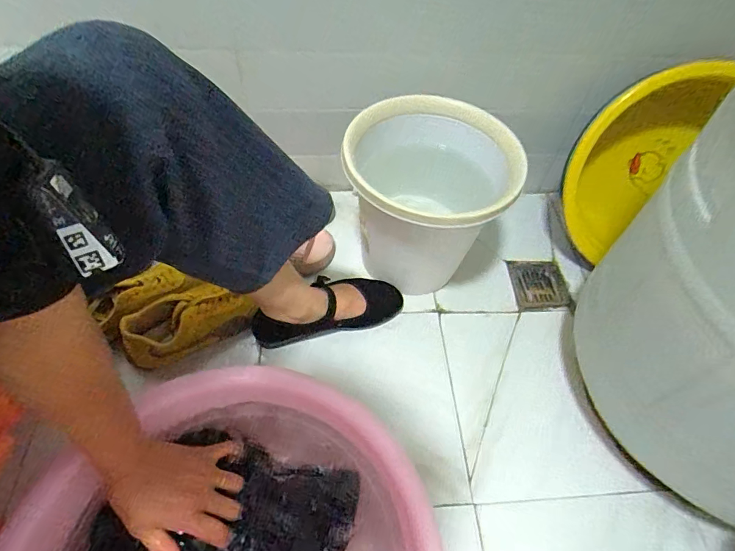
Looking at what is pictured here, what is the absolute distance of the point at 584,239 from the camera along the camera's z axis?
0.811 metres

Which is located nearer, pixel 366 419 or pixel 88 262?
pixel 88 262

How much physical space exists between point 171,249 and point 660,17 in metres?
0.738

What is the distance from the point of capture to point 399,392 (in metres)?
0.665

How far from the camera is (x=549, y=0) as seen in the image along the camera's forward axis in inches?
24.09

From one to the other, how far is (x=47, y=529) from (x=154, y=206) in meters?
0.386

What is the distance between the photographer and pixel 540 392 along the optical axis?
685 millimetres

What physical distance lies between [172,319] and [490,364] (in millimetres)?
501

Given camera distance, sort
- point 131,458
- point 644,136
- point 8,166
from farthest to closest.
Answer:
point 644,136, point 131,458, point 8,166

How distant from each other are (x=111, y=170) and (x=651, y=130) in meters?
0.810

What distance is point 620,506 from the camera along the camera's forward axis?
1.898 ft

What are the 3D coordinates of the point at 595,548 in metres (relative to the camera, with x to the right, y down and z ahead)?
(0.295, 0.353, 0.553)

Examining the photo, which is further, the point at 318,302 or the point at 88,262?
the point at 318,302

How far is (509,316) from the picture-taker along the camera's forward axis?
0.753m

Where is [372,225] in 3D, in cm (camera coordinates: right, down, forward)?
(0.8, -7.7, 66.1)

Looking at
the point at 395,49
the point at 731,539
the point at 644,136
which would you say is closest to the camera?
the point at 731,539

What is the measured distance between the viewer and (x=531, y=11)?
25.57 inches

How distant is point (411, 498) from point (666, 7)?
73.0cm

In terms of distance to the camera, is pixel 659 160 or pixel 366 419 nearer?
pixel 366 419

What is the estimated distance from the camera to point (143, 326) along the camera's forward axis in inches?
24.13

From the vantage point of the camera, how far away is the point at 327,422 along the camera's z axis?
508 mm

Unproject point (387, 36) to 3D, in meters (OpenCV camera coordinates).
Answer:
(0.040, -0.468, 0.837)

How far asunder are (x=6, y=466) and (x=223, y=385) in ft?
0.895
